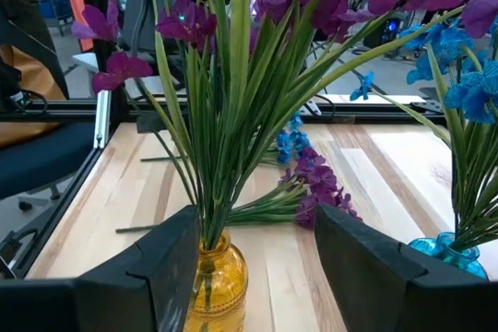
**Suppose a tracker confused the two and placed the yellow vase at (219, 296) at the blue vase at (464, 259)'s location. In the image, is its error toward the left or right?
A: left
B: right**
B

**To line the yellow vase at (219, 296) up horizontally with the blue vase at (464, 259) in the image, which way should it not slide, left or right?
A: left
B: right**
A

